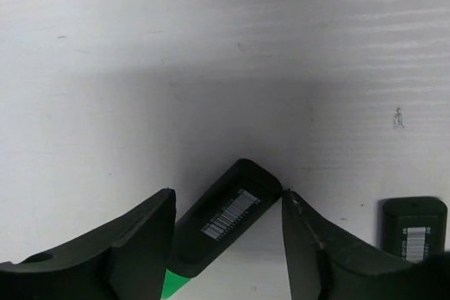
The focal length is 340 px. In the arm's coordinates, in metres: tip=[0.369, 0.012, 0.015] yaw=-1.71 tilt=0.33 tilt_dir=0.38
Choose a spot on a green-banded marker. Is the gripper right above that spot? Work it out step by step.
Green-banded marker: at (224, 218)
Where the gripper would land: (227, 198)
Offset right in the image ~ 0.000 m
Offset up in the image ~ -0.007 m
Image right, in the arm's axes = (cos(yaw), sin(yaw)) = (cos(-1.71), sin(-1.71)) = (-0.139, -0.990)
Image up, in the arm's axes = (-sin(yaw), cos(yaw)) = (0.990, -0.139)
Move = offset right * image right + offset up * image up = 0.000 * (-0.139, -0.990) + (-0.007) * (0.990, -0.139) = (-0.007, 0.001) m
Target = tip + move = (0.369, 0.012) + (-0.007, 0.001) = (0.362, 0.013) m
Distance to move = sqrt((-0.007)**2 + 0.001**2) = 0.007 m
Lined up (within 0.02 m)? 0.007 < 0.02, so yes
